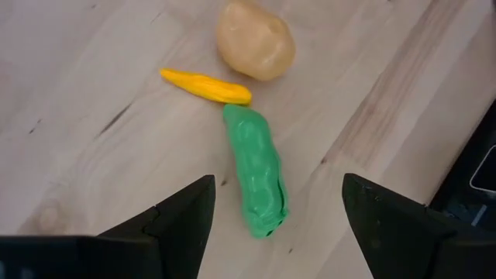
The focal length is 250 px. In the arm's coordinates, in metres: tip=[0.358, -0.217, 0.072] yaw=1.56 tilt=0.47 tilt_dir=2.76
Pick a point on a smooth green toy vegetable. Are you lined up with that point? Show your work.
Smooth green toy vegetable: at (264, 208)
Spot straight below the gripper: (253, 179)
Gap right in the picture ≈ 0.008 m
Gap up in the picture ≈ -0.018 m
Picture right, in the arm's axes = (cos(yaw), sin(yaw)) = (cos(1.56), sin(1.56)) = (0.011, 1.000)
Picture up, in the arm's axes = (-sin(yaw), cos(yaw)) = (-1.000, 0.011)
Move = gap right · picture right + gap up · picture up = 0.008 · (0.011, 1.000) + (-0.018) · (-1.000, 0.011) = (0.018, 0.008) m
Target = tip + move = (0.358, -0.217) + (0.018, 0.008) = (0.376, -0.209) m
Length of the move = √(0.018² + 0.008²) = 0.01970 m
Lined up (within 0.02 m)? 0.01970 < 0.02, so yes
